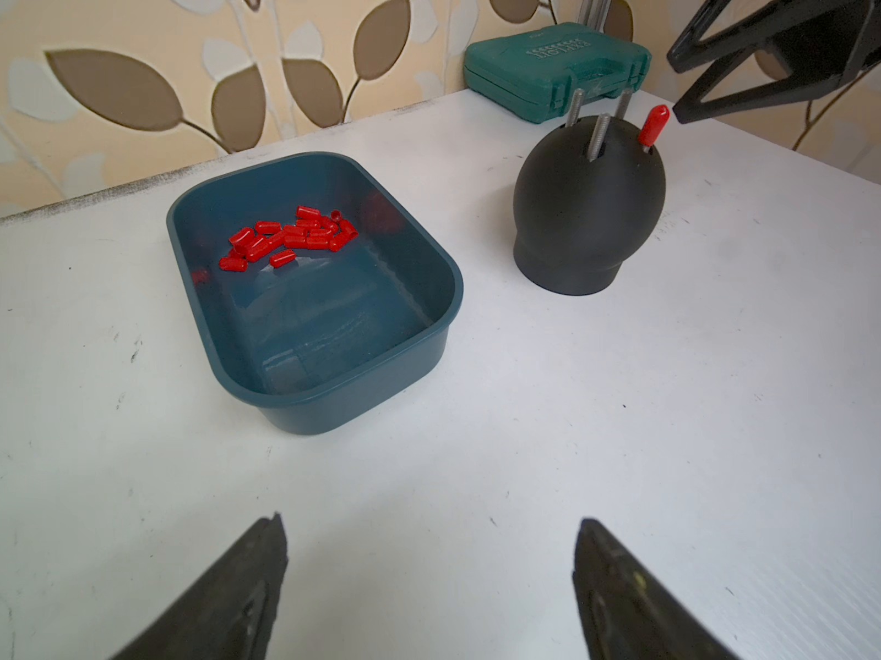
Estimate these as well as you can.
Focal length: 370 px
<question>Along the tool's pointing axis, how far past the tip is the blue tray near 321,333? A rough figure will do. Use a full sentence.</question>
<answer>The remaining forward travel before the fingers are even with the blue tray near 321,333 is 21cm.</answer>
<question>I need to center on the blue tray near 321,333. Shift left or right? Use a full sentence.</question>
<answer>Relative to my fingers, the blue tray near 321,333 is on my left.</answer>
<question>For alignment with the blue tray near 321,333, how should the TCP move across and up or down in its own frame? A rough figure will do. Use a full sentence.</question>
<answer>The sideways and vertical offset from the gripper's axis to the blue tray near 321,333 is 9cm to the left and 5cm down.</answer>
